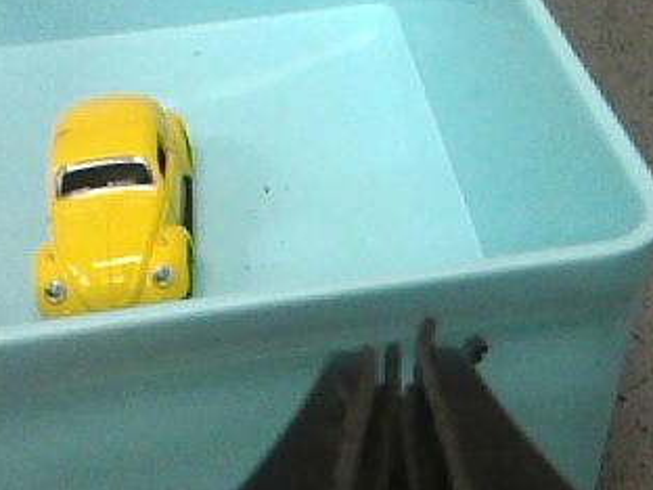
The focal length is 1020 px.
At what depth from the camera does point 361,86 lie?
0.42m

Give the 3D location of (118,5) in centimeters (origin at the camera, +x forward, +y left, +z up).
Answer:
(46.6, 9.4, 10.8)

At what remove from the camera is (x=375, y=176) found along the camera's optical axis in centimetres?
37.3

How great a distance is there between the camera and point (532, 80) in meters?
0.26

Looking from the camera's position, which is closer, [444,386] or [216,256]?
[444,386]

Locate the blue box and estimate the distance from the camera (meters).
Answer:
(559,139), 0.236 meters

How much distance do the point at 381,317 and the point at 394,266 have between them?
0.495 ft

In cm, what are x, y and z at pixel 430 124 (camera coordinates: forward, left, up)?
(39.6, -4.0, 4.7)

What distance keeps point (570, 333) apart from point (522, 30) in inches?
3.80

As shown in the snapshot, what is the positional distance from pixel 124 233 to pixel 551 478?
0.802 ft

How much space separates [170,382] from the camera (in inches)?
7.42

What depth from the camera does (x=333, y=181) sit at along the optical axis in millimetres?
373

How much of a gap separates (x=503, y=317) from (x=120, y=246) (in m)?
0.16

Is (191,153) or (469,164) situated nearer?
(469,164)

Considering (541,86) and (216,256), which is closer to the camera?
(541,86)

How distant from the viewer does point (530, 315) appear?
0.617 ft

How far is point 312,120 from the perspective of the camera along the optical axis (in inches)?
16.00

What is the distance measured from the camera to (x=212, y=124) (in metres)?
0.41

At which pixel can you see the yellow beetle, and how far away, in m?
(114, 206), 0.320 m
